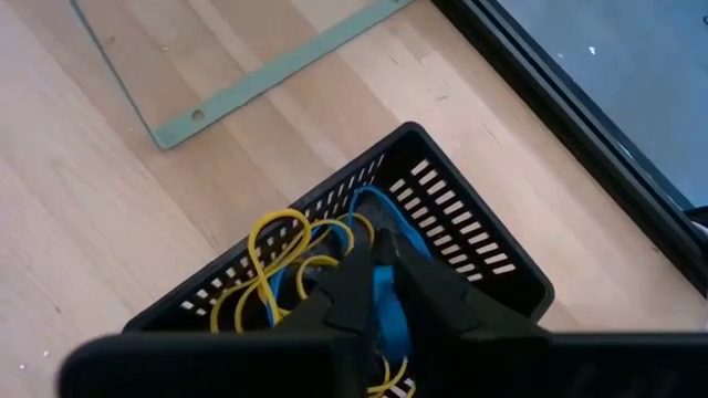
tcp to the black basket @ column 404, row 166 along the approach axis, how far 9 cm
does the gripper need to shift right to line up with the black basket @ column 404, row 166 yes
